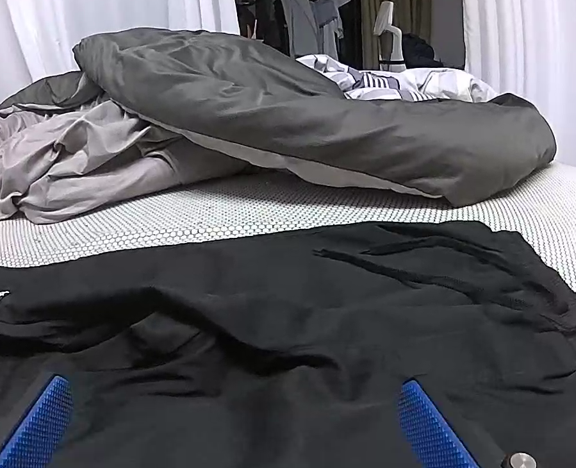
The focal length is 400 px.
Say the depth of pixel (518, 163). The camera is 59.8cm from pixel (518, 163).
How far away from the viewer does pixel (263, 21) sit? It's about 296.8cm away.
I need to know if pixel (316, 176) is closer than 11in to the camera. No
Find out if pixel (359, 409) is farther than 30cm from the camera No
